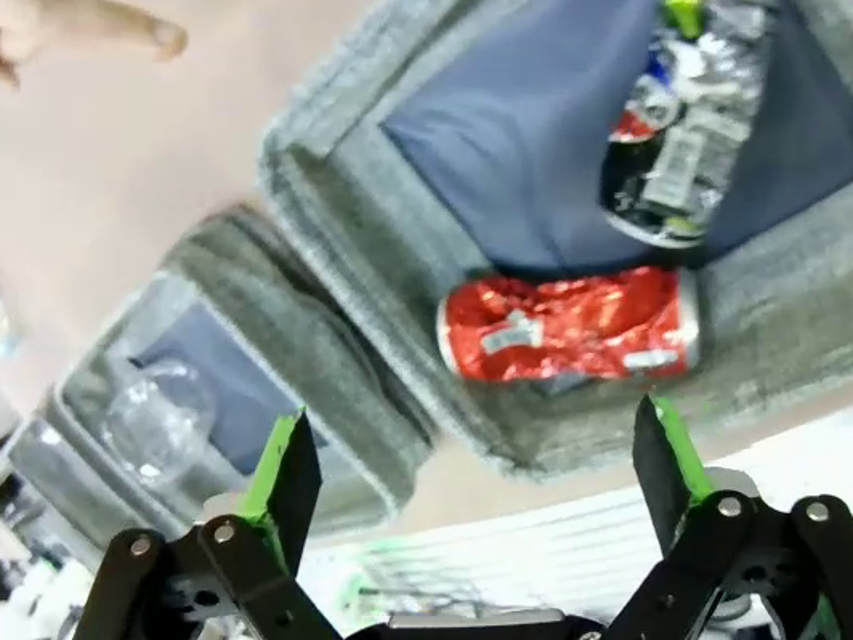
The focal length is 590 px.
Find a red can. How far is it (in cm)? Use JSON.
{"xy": [573, 326], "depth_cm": 27.4}
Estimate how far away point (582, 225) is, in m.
0.29
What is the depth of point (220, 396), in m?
0.47
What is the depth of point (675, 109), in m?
0.22
